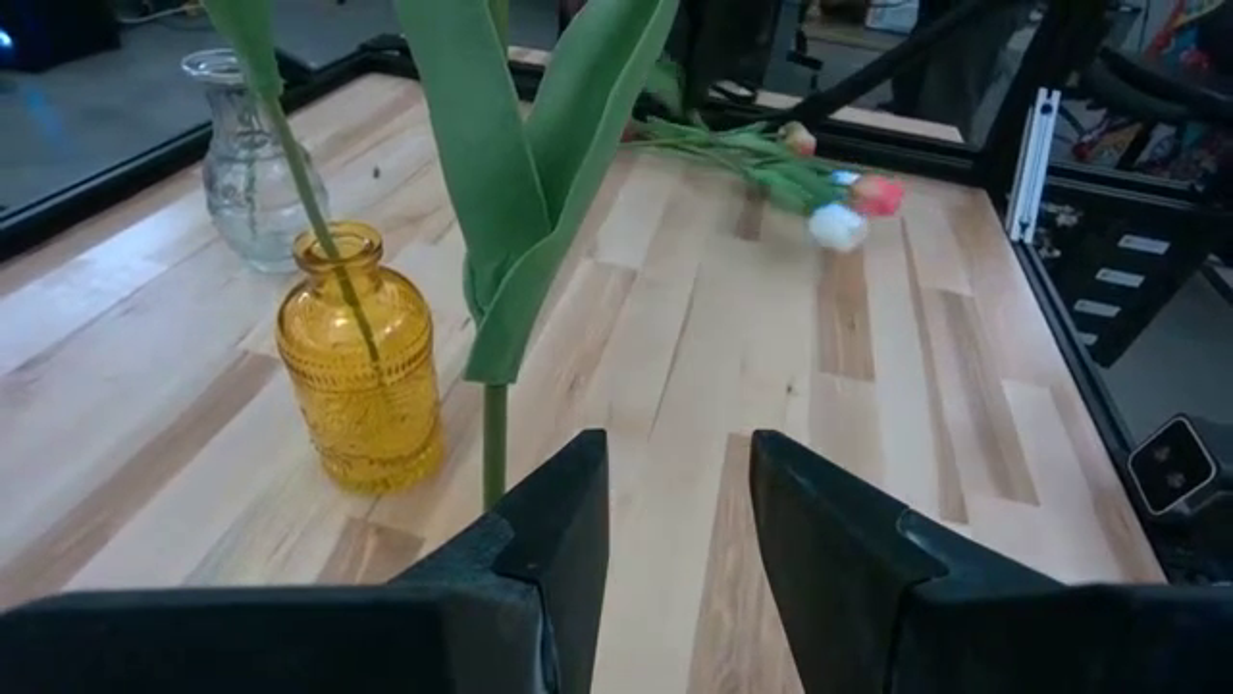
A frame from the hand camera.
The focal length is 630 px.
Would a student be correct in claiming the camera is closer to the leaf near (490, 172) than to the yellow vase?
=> yes
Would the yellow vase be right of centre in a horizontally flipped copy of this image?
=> yes
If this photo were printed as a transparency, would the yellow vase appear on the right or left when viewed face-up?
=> left
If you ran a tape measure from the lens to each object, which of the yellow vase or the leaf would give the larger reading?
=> the yellow vase
